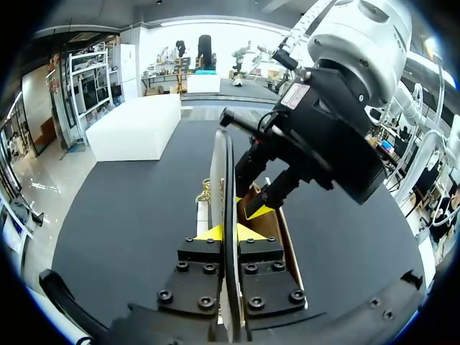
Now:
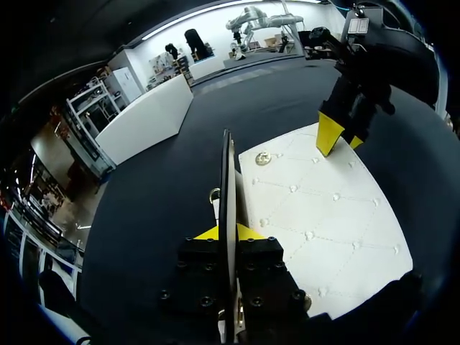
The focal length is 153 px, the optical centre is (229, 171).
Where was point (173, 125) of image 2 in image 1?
[156, 148]
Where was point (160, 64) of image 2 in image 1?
[164, 55]
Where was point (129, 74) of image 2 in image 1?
[133, 53]
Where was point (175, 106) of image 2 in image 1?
[163, 130]
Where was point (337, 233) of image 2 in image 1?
hidden
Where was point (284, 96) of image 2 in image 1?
hidden
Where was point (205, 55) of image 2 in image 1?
[208, 65]
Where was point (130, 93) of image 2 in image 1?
[126, 72]
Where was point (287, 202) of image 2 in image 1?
hidden
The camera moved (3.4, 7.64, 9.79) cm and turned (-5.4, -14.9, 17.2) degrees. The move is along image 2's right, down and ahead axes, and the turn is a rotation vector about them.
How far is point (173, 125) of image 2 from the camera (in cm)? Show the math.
In image 1: (156, 148)
Lens distortion: too large to triangulate
Estimated depth ≈ 42.4 cm
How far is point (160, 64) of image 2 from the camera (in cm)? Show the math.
In image 1: (164, 55)
Lens distortion: too large to triangulate
Estimated depth ≈ 407.5 cm
